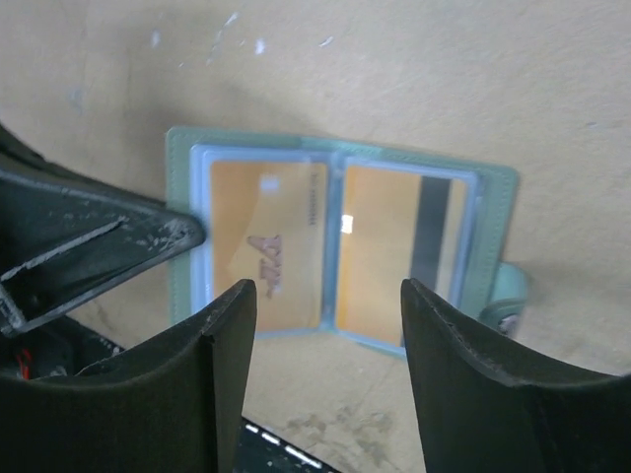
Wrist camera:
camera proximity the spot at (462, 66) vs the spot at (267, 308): The spot at (462, 66).
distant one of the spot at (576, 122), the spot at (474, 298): The spot at (474, 298).
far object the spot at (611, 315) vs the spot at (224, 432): The spot at (611, 315).
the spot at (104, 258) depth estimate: 19 centimeters.
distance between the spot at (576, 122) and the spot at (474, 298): 8 centimeters.
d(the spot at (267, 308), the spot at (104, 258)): 8 centimeters.
